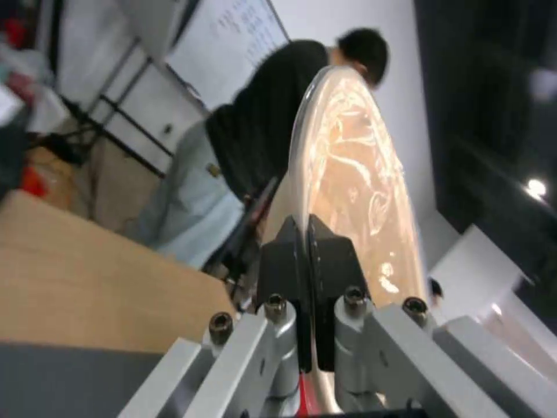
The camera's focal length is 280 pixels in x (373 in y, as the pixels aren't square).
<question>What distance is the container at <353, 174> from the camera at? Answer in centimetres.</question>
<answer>That's 21 centimetres.</answer>
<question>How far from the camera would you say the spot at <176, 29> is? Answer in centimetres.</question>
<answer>Approximately 134 centimetres.</answer>
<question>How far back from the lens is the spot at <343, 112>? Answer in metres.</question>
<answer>It's roughly 0.20 metres from the lens.</answer>
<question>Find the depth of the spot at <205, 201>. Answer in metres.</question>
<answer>That's 1.19 metres.</answer>
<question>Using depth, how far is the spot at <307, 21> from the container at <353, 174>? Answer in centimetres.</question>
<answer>Roughly 273 centimetres.</answer>
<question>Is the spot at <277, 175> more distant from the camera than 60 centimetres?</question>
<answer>Yes.</answer>
